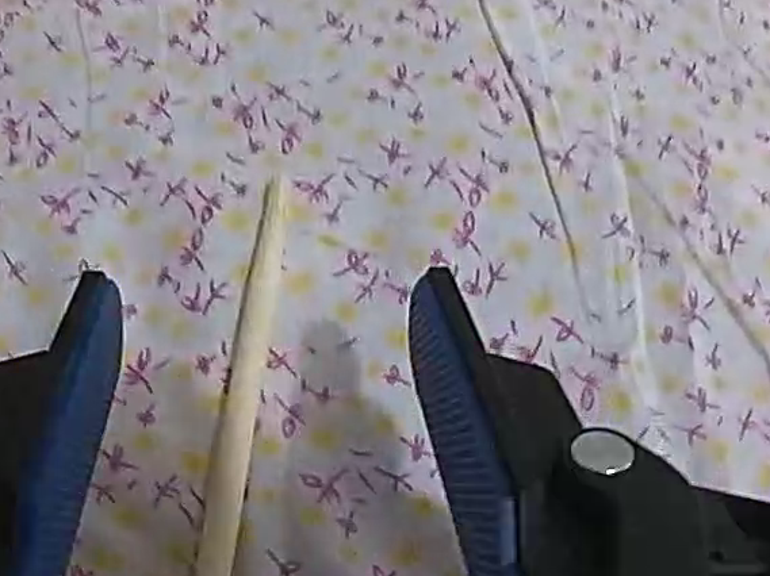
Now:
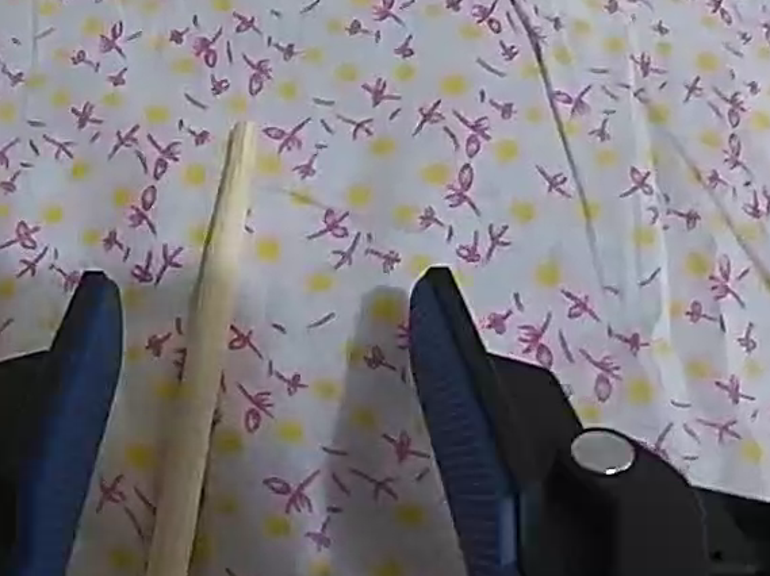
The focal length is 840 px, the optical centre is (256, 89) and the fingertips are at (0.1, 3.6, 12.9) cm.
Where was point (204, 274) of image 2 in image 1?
[246, 305]
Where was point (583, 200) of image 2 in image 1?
[570, 241]
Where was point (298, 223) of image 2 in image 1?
[325, 262]
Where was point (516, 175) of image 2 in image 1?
[512, 220]
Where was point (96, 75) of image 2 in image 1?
[147, 134]
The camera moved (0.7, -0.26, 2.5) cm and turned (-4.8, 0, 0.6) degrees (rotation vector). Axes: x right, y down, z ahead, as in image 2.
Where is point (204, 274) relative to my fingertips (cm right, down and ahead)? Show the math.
Match in image 1: (246, 305)
Lens distortion: small
Corrected for the turn = (246, 305) rotated by (4.8, 0, -0.6) degrees = (248, 231)
Shift in x = 248 - 204 = 44 px
Pixels from centre = 248 - 256 = -8 px
Depth = (focal length · move right - pixels from centre · move ahead) / shift = (840 · 0.7 - (-8) · 2.5) / 44 = (588 - (-20)) / 44 = 608 / 44 = 13.8 cm
Right of the camera = (x - centre x) · depth / focal length = (204 - 256) · 13.8 / 840 = -0.9 cm
Down from the camera = (y - centre y) · depth / focal length = (274 - 89) · 13.8 / 840 = 3.0 cm
Offset = (right, down, depth) - fingertips = (-0.9, 3.0, 13.8) - (0.1, 3.6, 12.9) = (-1.0, -0.6, 0.9) cm
Is that point where the fingertips would close? maybe
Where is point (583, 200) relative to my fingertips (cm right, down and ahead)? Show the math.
Match in image 1: (570, 241)
Lens distortion: too large to triangulate
Estimated depth ≈ 13.9 cm
Right of the camera ≈ 5.8 cm
Down from the camera ≈ 2.0 cm
Offset = (right, down, depth) - fingertips = (5.8, 2.0, 13.9) - (0.1, 3.6, 12.9) = (5.7, -1.6, 1.0) cm
Is that point where the fingertips would close? no
